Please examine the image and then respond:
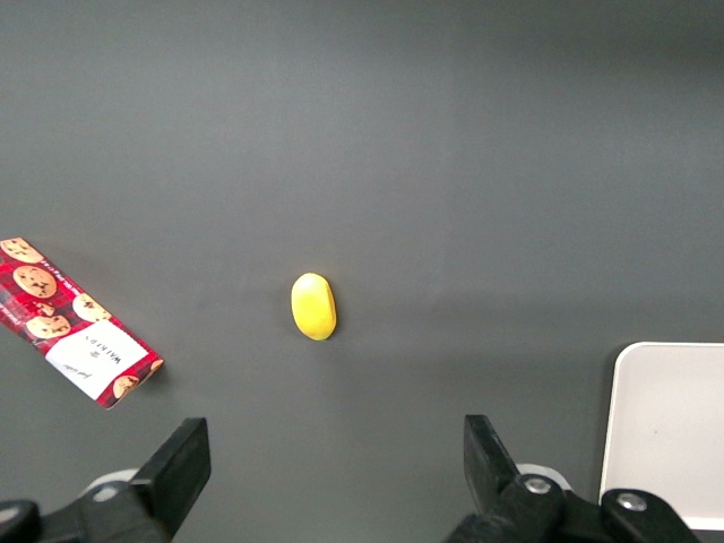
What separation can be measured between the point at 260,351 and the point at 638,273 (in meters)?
0.495

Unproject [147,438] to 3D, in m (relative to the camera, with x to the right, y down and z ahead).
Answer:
(-0.302, 0.223, 0.605)

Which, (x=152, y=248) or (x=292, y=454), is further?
(x=292, y=454)

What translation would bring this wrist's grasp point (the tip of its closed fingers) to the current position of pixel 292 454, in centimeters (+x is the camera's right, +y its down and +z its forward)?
(-8.9, 19.2, 44.2)

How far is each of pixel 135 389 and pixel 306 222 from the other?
1.080 ft

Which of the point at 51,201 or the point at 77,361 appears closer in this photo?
the point at 77,361

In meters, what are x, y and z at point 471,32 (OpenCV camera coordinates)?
(0.122, -0.283, 0.502)

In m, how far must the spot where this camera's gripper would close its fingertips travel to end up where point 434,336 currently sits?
0.422

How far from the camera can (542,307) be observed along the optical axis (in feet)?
1.845

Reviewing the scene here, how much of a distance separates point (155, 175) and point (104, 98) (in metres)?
0.105

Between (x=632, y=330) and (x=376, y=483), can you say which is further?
(x=376, y=483)

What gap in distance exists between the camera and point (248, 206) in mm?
544

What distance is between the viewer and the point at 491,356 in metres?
0.575

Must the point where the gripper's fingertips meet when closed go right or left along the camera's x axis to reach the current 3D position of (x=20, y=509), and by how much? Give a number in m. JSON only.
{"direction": "left", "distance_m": 0.064}

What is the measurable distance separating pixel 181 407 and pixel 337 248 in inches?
12.12

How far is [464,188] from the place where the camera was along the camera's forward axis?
53.6 centimetres

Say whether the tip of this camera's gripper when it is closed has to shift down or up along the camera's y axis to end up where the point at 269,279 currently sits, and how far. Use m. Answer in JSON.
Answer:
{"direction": "up", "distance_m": 0.049}

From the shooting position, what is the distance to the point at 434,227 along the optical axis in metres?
0.546

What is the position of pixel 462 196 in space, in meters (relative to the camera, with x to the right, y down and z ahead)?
(0.119, -0.100, 0.538)

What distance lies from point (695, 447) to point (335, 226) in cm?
57.0

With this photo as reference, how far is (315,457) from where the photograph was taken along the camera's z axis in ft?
1.989

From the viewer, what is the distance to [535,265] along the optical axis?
553mm

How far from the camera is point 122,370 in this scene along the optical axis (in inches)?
20.61

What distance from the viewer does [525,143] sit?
20.64 inches

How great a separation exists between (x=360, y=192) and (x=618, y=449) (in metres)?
0.489
